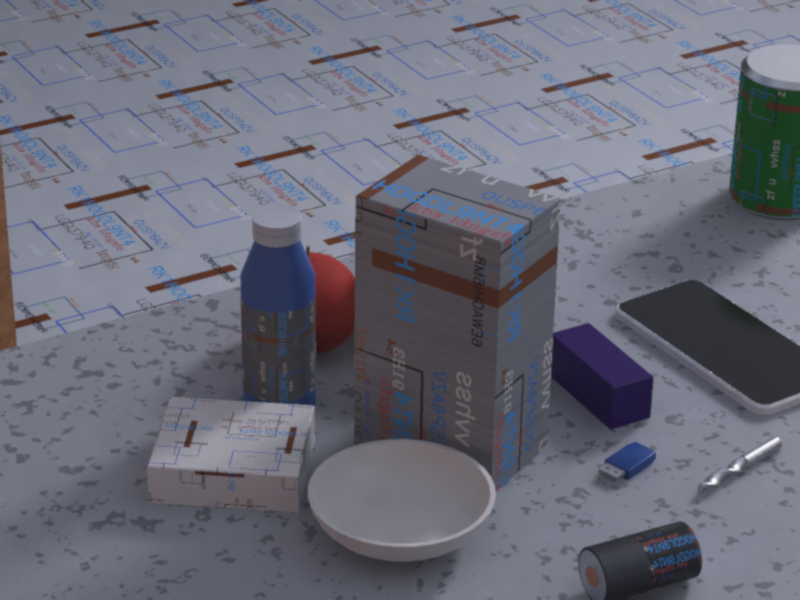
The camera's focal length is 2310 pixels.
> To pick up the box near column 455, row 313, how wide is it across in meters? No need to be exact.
0.1 metres.
